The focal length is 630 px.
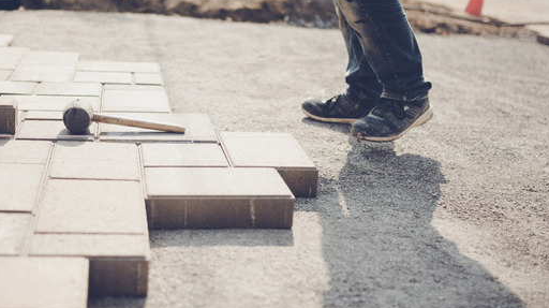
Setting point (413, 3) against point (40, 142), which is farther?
point (413, 3)

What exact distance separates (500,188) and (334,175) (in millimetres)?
765

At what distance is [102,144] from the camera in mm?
2582

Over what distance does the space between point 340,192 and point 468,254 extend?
0.62 metres

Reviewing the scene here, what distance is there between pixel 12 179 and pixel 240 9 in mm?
5696

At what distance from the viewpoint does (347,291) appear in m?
1.91

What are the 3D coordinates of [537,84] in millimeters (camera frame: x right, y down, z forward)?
(2089, -554, 5180)

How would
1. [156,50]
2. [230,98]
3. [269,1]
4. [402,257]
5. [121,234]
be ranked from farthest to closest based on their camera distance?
[269,1], [156,50], [230,98], [402,257], [121,234]

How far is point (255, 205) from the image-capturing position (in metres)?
2.24

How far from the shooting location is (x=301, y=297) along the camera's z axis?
1.84 m

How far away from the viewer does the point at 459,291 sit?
6.55 ft

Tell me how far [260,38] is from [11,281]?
4.73 meters

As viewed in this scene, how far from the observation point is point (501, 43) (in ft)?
22.7

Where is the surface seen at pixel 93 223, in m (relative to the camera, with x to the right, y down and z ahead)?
(-0.56, 0.21, 1.89)

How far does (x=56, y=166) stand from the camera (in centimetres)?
231

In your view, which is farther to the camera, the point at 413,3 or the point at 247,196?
the point at 413,3

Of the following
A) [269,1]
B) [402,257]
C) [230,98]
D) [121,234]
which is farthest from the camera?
[269,1]

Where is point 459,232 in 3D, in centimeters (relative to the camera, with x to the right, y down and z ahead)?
(70, 30, 245)

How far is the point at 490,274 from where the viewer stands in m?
2.14

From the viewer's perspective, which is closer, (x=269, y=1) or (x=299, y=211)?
(x=299, y=211)

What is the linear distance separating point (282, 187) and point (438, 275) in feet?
2.05

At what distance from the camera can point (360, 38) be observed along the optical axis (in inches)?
125

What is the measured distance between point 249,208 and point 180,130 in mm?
692
